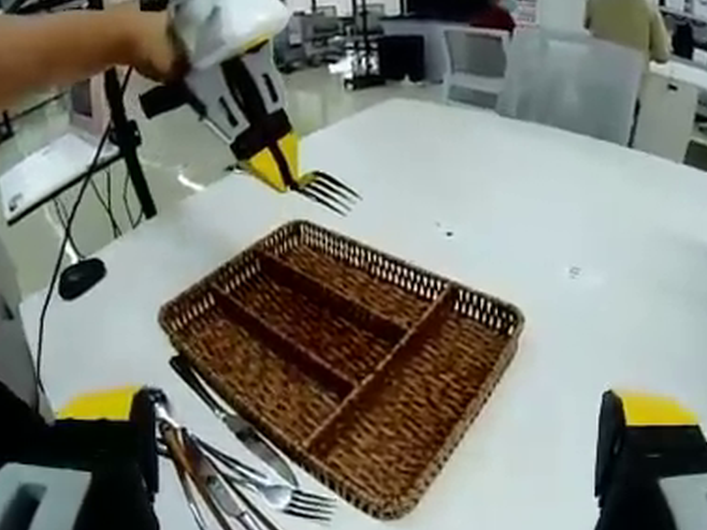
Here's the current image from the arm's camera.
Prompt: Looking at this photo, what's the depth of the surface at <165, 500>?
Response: roughly 30.6cm

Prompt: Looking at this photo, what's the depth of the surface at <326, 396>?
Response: roughly 39.1cm

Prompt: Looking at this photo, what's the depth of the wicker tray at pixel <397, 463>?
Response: roughly 33.0cm

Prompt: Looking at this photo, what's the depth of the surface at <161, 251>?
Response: roughly 62.7cm

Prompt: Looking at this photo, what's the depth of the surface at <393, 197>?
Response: roughly 70.6cm

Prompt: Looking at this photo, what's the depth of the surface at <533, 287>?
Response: roughly 49.5cm

